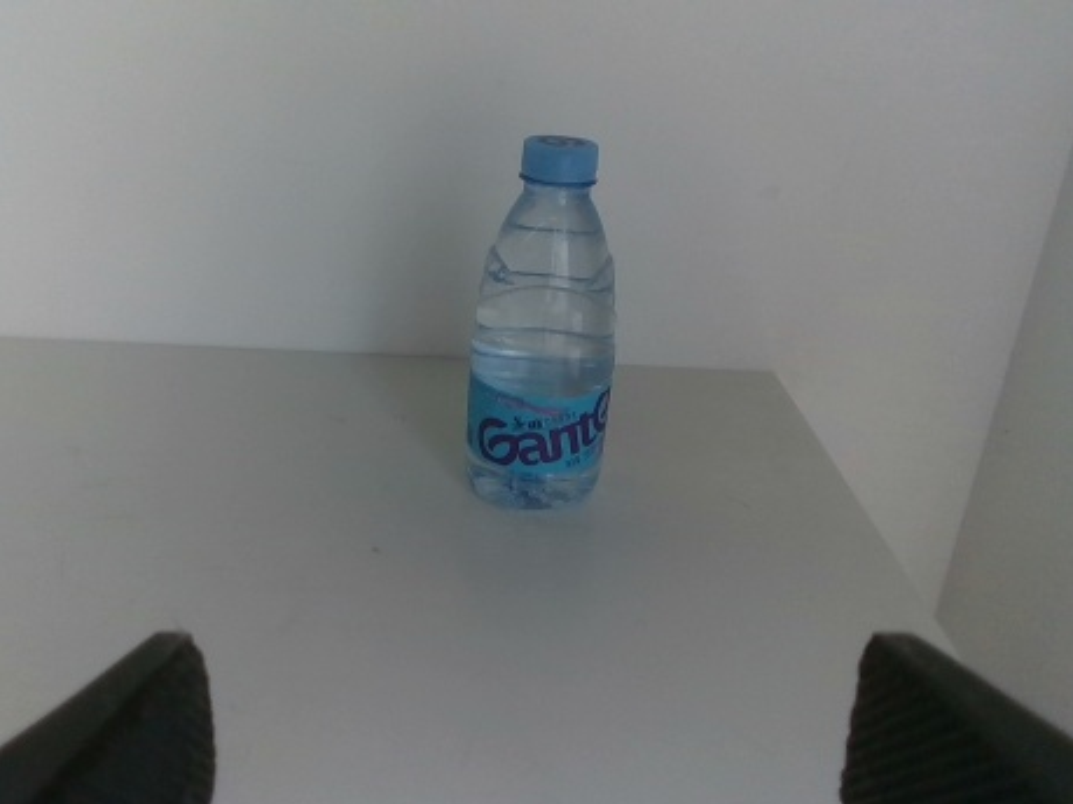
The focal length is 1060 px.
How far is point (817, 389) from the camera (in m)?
0.70
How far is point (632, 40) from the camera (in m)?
0.59
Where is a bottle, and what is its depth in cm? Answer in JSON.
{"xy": [545, 307], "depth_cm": 47.1}
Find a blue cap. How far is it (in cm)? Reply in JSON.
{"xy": [557, 155], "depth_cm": 46.0}
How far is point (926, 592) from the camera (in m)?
0.78
